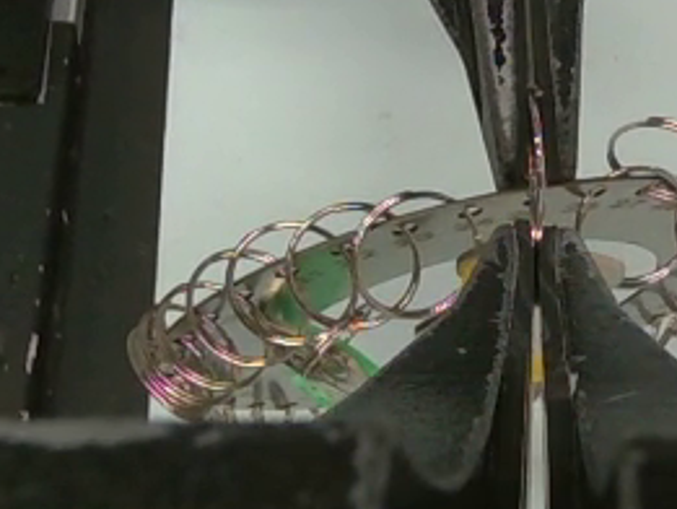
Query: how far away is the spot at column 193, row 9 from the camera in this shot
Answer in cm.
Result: 48.8 centimetres
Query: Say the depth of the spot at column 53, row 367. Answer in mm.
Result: 424 millimetres
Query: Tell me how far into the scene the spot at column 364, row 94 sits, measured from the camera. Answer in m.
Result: 0.476 metres
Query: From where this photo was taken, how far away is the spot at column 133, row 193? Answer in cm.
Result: 45.5 centimetres
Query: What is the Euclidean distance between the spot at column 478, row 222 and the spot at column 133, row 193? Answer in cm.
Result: 30.1 centimetres
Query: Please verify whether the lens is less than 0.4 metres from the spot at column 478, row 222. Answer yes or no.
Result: Yes
